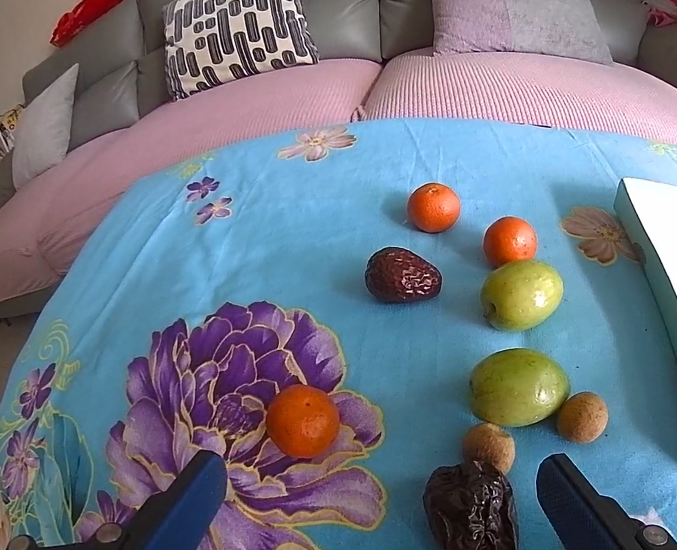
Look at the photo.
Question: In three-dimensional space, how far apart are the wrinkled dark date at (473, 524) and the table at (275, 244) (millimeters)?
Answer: Around 217 millimeters.

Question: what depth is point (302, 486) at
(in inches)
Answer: Its depth is about 5.6 inches.

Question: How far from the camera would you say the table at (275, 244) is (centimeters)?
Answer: 26.6 centimeters or so.

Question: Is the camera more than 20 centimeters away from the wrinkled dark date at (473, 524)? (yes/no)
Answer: no

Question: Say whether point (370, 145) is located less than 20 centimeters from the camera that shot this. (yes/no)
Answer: no

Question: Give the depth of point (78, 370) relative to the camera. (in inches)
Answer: 8.5 inches, roughly.

